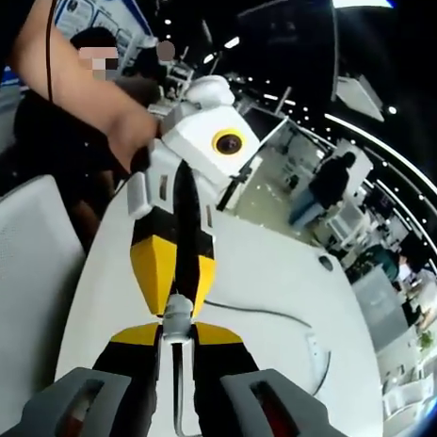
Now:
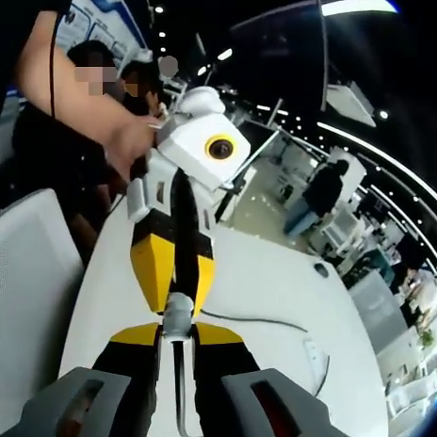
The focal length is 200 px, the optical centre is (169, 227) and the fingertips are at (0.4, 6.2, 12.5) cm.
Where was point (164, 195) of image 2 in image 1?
[167, 191]
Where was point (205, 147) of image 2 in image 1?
[213, 141]
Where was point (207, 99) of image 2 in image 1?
[216, 90]
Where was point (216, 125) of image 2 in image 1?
[224, 119]
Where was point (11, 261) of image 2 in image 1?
[10, 249]
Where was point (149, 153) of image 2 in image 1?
[152, 144]
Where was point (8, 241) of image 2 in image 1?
[7, 229]
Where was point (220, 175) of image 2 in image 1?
[227, 171]
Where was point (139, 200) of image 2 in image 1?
[141, 196]
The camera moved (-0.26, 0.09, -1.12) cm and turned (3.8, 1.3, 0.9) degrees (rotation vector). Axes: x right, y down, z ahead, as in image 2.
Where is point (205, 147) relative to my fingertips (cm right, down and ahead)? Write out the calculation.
Same point in image 1: (213, 141)
Lens distortion: small
Without the rotation = (213, 141) rotated by (-3.8, -1.3, -0.9) degrees = (206, 156)
Shift in y = 156 - 147 = 9 px, too small to triangulate
Depth by eye ≈ 15.7 cm
Right of the camera ≈ 3.1 cm
Down from the camera ≈ -6.8 cm
Offset = (right, down, depth) - fingertips = (3.1, -6.8, 15.7) - (0.4, 6.2, 12.5) = (2.7, -13.0, 3.2) cm
Between the fingers? no
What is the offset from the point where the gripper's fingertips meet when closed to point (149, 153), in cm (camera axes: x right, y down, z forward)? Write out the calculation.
Same point in image 1: (152, 144)
Lens distortion: small
Without the rotation = (152, 144) rotated by (-3.8, -1.3, -0.9) degrees = (147, 159)
Shift in y = 159 - 153 = 6 px, too small to triangulate
Depth by eye ≈ 17.2 cm
Right of the camera ≈ -1.8 cm
Down from the camera ≈ -6.7 cm
Offset = (right, down, depth) - fingertips = (-1.8, -6.7, 17.2) - (0.4, 6.2, 12.5) = (-2.2, -12.9, 4.7) cm
Between the fingers? no
